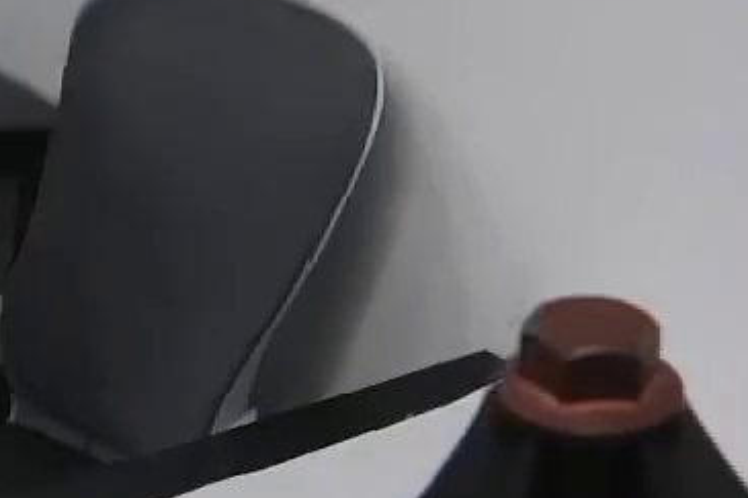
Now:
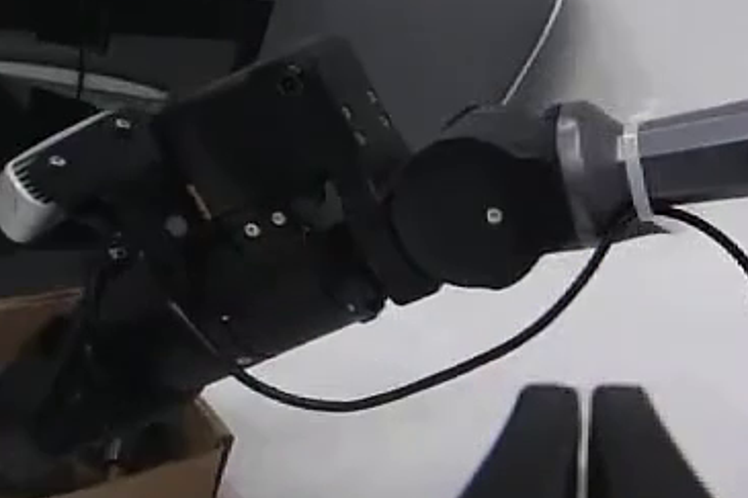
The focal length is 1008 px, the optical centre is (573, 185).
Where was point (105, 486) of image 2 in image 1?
out of view
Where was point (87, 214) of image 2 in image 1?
moved
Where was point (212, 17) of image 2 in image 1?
out of view
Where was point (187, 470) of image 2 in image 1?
out of view
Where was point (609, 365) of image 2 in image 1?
out of view
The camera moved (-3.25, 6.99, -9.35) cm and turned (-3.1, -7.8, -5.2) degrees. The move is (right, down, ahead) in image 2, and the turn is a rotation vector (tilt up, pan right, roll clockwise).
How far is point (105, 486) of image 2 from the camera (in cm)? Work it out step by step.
Match in image 1: out of view, so can't triangulate
Depth by eye ≈ 45.6 cm
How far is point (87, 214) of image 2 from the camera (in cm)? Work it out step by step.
Match in image 1: it moved, so can't triangulate
Depth by eye ≈ 40.0 cm
